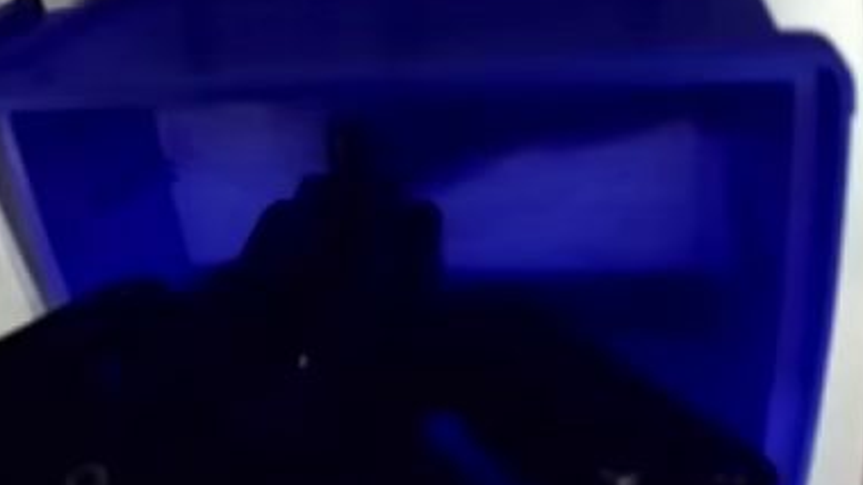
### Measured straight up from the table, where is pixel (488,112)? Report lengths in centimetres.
0.0

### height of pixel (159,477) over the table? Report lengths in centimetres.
11.7

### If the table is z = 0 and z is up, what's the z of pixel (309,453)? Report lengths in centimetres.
10.8

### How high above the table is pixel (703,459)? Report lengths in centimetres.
9.8

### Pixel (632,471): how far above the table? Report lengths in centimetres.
10.0

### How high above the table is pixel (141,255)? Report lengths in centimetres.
1.6

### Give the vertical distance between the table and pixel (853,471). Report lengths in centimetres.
0.0

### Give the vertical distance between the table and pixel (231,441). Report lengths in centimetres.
10.6

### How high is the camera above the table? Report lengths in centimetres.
17.4

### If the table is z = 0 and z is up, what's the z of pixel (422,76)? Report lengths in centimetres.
7.4

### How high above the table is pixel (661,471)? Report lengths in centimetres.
10.0

